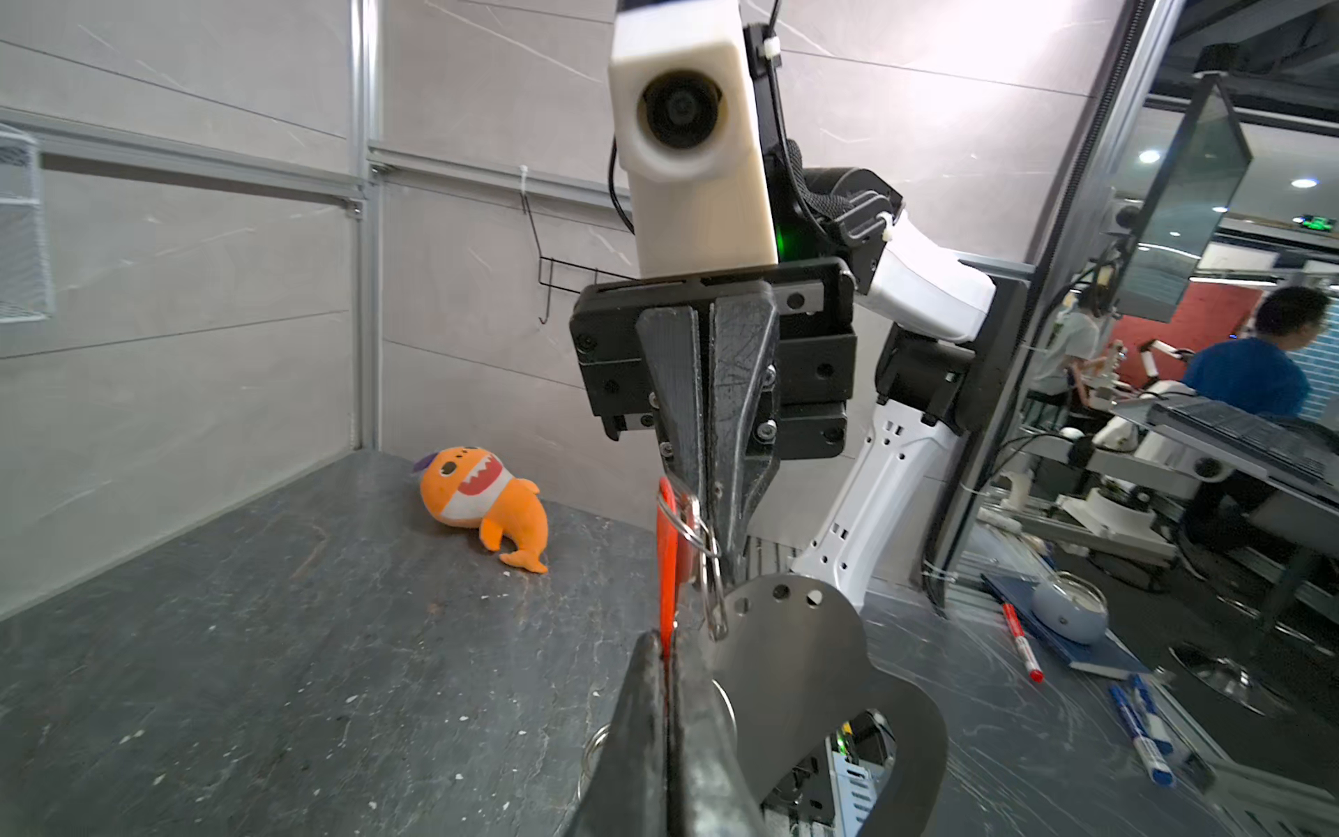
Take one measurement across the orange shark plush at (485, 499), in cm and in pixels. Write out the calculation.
Physical size: about 21.1 cm
Endpoints: (423, 459), (547, 540)
Size in pixels = sqrt((547 - 423)^2 + (540 - 459)^2) = 148 px
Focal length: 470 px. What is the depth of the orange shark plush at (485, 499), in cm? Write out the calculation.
Distance from the camera = focal length * physical size / size in pixels = 470 * 21.1 / 148 = 67.0 cm
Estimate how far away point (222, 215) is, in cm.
58.5
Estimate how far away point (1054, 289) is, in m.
0.612
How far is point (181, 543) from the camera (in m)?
0.563
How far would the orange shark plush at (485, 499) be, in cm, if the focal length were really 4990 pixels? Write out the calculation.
Distance from the camera = focal length * physical size / size in pixels = 4990 * 21.1 / 148 = 711.4 cm
